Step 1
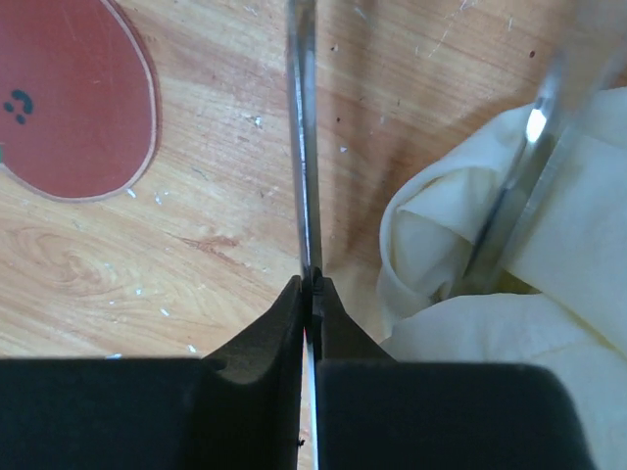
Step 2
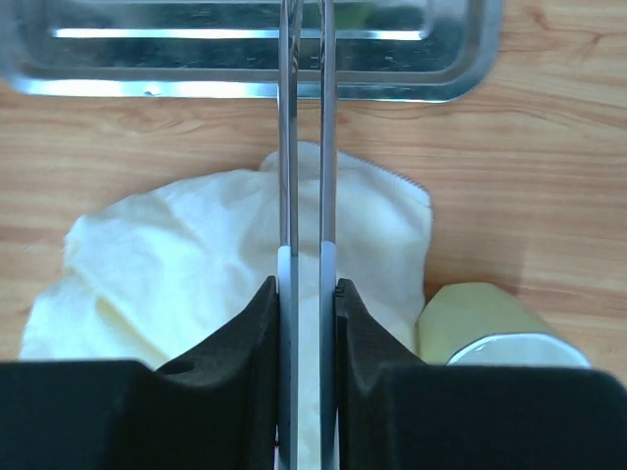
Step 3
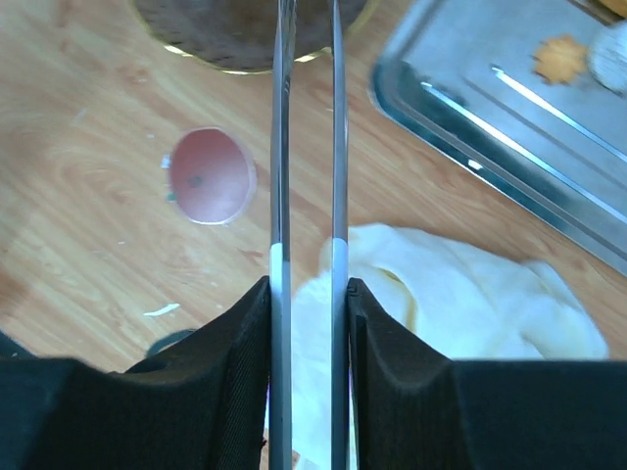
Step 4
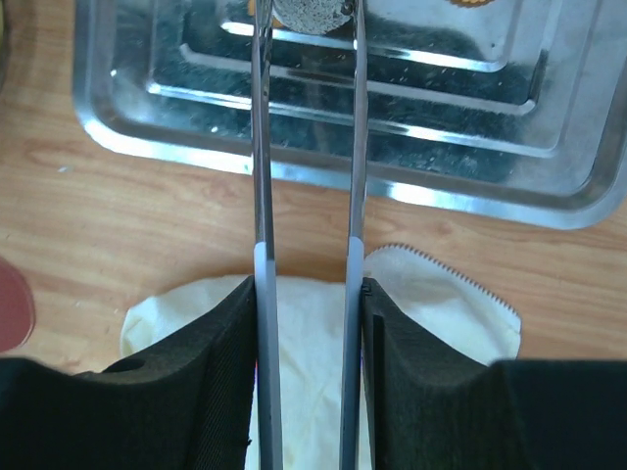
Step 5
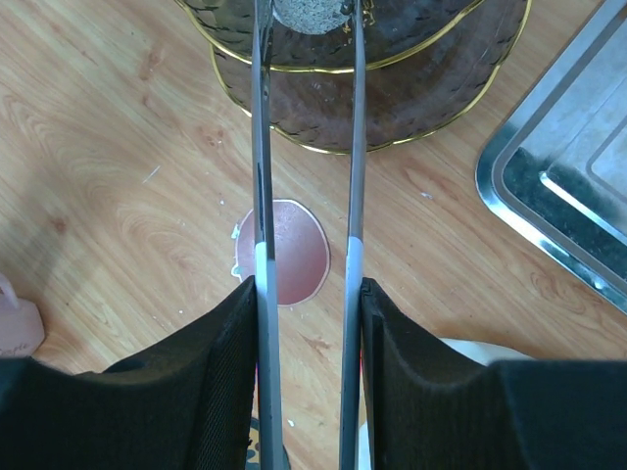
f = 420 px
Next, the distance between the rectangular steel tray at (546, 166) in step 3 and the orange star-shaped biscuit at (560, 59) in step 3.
92 millimeters
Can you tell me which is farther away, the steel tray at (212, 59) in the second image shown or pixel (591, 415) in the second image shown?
the steel tray at (212, 59) in the second image shown
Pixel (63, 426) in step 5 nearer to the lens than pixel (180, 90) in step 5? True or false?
true
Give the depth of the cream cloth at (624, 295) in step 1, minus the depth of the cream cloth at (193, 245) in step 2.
-147 millimeters
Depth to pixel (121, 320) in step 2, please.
241 millimeters
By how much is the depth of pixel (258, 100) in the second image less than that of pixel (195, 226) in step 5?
73 millimeters
